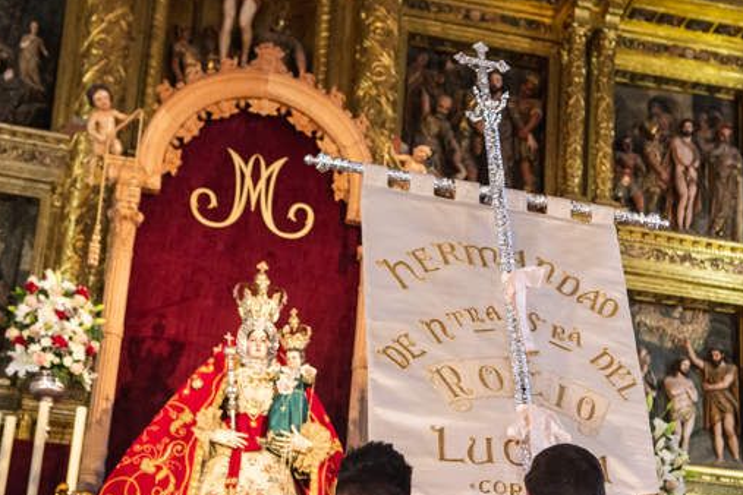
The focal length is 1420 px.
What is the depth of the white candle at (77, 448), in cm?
611.7
